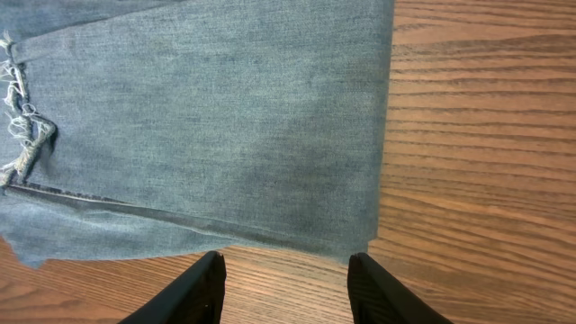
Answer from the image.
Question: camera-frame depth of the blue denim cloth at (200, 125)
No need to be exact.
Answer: 24 centimeters, roughly.

